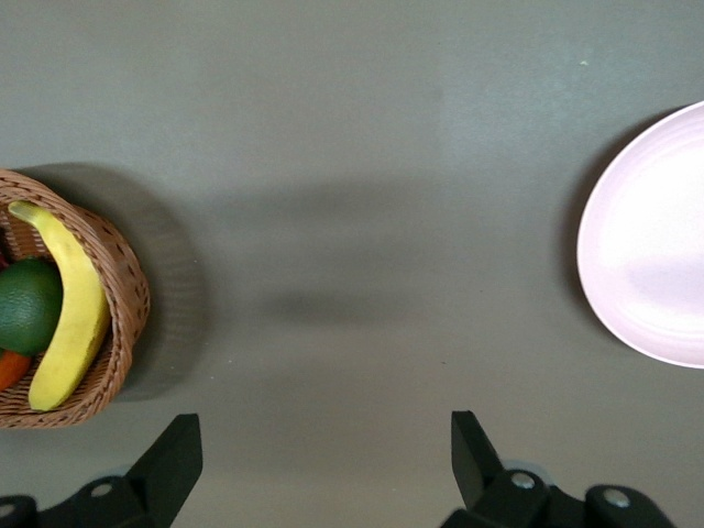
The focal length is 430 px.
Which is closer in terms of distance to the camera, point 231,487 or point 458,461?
point 458,461

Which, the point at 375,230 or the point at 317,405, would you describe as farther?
the point at 317,405

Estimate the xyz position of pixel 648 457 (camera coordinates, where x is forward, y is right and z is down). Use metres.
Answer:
(0.368, 0.256, 0.167)

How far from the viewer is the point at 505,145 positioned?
1.080 feet

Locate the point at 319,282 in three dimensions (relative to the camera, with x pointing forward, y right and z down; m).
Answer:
(0.385, -0.032, 0.015)

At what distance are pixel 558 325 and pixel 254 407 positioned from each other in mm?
298

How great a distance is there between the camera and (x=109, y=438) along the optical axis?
1.568ft

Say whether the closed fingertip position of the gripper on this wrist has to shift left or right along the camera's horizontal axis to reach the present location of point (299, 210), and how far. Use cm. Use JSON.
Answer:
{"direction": "left", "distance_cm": 3.7}

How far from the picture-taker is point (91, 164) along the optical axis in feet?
1.31

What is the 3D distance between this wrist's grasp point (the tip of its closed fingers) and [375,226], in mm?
222

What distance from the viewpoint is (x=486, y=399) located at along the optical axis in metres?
0.38

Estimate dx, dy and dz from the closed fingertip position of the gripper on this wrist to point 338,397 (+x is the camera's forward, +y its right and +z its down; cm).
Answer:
(24.7, -0.5, 6.7)

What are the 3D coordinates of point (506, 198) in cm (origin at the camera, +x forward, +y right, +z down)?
(33.8, 12.1, -5.4)

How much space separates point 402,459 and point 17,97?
50.2cm

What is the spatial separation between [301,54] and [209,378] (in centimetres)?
31.8

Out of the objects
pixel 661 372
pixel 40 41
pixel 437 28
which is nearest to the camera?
pixel 437 28

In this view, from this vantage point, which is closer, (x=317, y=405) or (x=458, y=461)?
(x=458, y=461)

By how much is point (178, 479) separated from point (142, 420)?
392 millimetres

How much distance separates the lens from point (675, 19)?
29.0 cm

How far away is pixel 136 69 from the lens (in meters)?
0.37

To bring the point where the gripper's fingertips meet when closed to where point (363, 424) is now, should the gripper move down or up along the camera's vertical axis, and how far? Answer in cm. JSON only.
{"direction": "down", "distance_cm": 9.4}

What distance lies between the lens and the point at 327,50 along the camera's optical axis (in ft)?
1.10

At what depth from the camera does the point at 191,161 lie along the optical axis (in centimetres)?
37.9

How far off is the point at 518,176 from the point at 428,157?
7.2 centimetres

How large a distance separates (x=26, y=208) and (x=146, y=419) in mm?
245

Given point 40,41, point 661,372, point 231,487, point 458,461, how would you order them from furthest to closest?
point 231,487, point 40,41, point 661,372, point 458,461

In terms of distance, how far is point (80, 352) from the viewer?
1.242 ft
